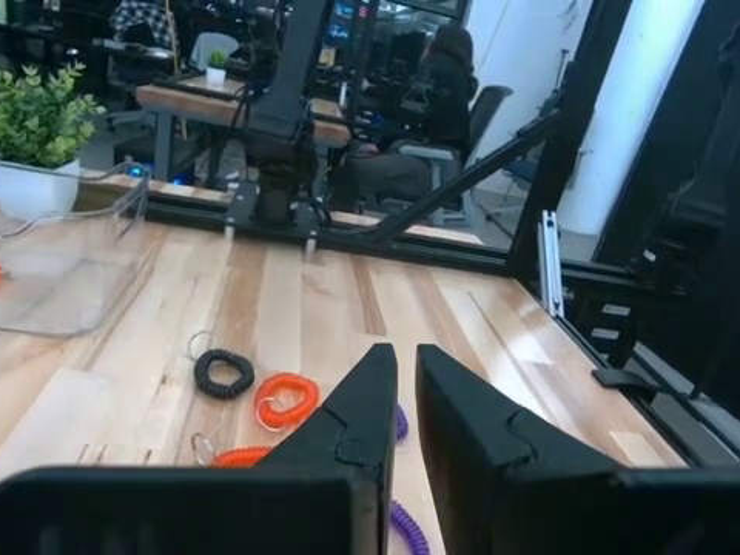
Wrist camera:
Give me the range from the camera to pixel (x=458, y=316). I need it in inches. Around 22.6 inches.
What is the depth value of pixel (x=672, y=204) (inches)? Around 28.6 inches.
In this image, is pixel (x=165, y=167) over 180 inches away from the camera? No.
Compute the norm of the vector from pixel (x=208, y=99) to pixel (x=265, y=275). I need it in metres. Around 1.299 metres.
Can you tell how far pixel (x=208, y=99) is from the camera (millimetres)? Around 1649 millimetres.
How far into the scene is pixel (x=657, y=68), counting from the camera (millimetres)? Around 2826 millimetres.
